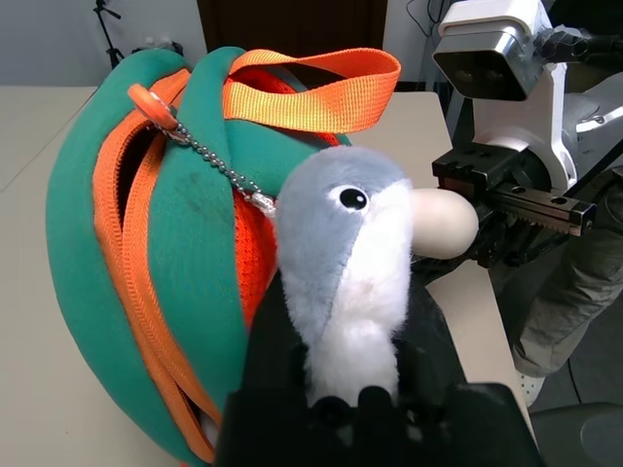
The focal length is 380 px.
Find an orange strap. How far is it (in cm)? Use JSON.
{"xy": [347, 106], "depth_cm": 13.4}
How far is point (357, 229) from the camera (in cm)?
8.4
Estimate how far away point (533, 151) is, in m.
0.200
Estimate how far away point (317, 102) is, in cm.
13.5
